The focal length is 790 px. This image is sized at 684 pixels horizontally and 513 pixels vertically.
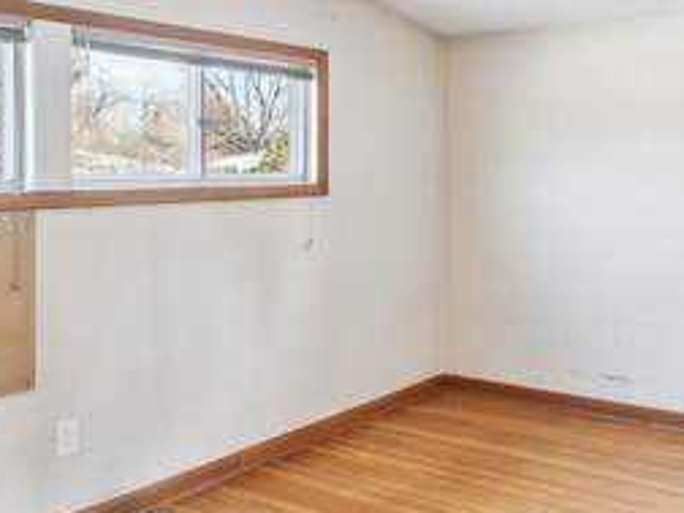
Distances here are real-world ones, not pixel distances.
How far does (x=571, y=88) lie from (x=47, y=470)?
10.2 feet

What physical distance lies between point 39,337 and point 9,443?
0.37m

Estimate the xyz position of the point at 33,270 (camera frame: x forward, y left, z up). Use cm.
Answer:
(317, 107, -3)

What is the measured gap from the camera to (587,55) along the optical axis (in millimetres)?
4209

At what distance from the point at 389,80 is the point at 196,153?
1.32 meters

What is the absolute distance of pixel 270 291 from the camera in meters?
3.96

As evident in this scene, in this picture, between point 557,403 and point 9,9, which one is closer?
point 9,9

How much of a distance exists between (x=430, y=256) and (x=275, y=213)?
130cm

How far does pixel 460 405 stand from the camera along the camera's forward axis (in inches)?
185

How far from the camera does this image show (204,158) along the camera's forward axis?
3.77 m

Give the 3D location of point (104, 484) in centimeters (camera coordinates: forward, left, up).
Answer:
(343, 88, -87)

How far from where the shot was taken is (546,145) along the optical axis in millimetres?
4444

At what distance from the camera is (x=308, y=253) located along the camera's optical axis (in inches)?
163

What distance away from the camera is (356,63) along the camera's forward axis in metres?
4.30

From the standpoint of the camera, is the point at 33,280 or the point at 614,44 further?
the point at 614,44

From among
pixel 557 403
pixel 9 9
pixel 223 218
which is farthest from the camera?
pixel 557 403

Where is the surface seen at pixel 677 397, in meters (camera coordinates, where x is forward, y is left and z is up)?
(4.01, -1.79, -0.76)

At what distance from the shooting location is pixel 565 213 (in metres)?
4.39

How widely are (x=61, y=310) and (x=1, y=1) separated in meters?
1.13

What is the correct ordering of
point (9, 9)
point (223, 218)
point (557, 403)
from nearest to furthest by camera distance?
point (9, 9) < point (223, 218) < point (557, 403)

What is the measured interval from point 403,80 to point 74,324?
228 centimetres

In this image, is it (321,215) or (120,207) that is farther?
(321,215)

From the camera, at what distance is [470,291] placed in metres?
4.91
